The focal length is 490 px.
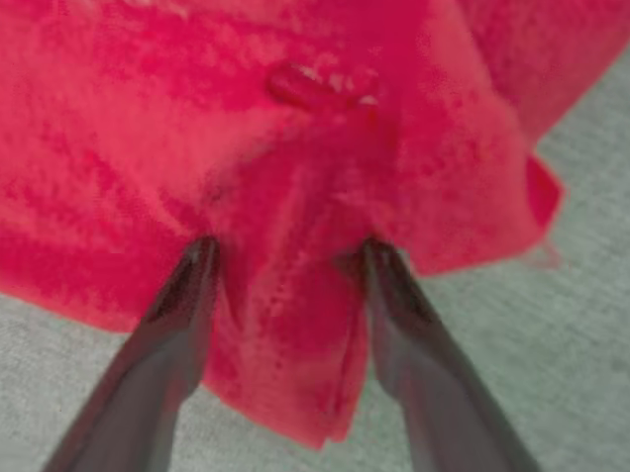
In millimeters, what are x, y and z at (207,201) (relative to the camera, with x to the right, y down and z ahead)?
(-22, -7, 96)

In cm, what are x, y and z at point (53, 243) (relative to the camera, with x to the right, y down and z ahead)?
(-5.9, 0.2, 10.4)

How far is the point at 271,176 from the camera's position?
3.62 inches

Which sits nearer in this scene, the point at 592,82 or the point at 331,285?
the point at 592,82

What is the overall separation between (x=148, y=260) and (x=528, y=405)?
0.281 ft

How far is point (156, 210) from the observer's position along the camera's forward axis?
0.325 feet

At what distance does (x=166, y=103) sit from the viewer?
0.295 ft

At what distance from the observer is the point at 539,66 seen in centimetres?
8.2

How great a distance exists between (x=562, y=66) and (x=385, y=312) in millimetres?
50

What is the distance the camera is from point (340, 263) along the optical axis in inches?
3.95

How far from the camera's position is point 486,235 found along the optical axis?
9.2cm

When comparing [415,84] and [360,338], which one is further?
[360,338]

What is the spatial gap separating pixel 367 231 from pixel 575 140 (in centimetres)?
3.9

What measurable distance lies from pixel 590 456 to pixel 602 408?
13 millimetres

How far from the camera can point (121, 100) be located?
0.091 metres

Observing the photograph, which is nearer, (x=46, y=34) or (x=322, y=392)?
(x=46, y=34)

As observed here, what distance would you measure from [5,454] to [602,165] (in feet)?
0.529

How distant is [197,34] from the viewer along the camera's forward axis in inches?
3.37

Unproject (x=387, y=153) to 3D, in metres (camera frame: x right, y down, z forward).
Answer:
(0.013, -0.015, 0.090)

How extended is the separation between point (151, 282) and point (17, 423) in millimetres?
61

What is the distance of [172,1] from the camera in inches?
3.29
